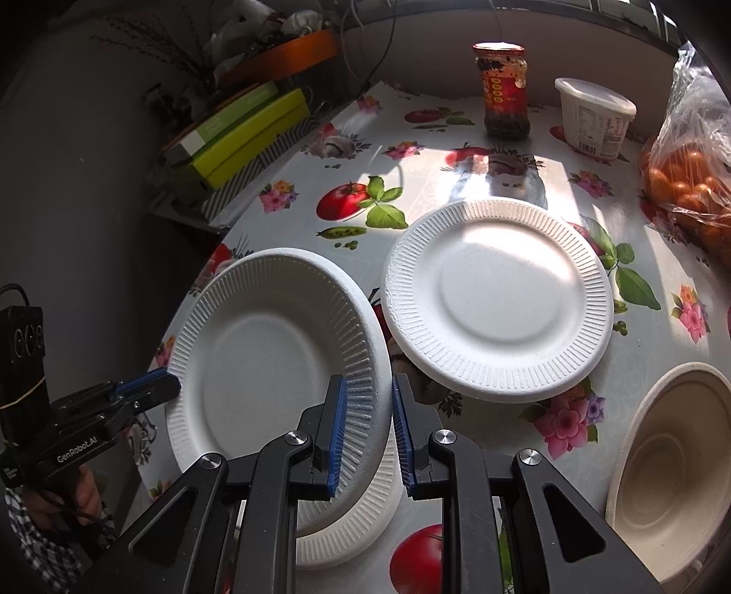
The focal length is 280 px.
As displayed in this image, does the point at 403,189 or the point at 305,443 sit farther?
the point at 403,189

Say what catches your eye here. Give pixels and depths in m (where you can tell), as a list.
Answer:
- white ribbed paper plate [274,366]: 0.154 m
- chili sauce jar [505,91]: 0.229 m
- white tub [594,116]

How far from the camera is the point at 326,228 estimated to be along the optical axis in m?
0.292

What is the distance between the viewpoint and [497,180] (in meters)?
0.252

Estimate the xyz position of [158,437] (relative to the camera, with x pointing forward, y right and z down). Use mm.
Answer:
(224, -228, 140)

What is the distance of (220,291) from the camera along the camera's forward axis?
0.578 ft

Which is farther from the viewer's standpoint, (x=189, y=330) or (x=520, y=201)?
(x=520, y=201)

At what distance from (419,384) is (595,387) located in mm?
124

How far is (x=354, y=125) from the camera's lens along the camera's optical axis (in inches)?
15.58

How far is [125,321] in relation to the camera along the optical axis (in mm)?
761

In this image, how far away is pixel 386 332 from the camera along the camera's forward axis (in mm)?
205

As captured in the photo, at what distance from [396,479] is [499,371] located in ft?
0.285

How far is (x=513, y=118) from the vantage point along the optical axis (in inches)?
10.22

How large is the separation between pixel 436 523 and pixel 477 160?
13.88 inches

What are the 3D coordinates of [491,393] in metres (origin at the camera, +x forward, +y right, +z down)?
(0.140, 0.070, 0.046)

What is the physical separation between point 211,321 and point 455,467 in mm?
179

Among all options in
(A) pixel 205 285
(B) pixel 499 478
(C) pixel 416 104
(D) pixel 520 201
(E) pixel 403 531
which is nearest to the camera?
(B) pixel 499 478

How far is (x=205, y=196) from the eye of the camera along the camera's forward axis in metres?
0.431
